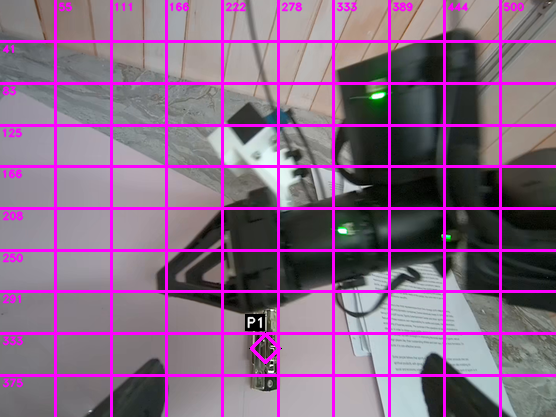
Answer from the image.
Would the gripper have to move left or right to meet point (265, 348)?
Left.
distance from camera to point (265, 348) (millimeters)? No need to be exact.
~266 mm.
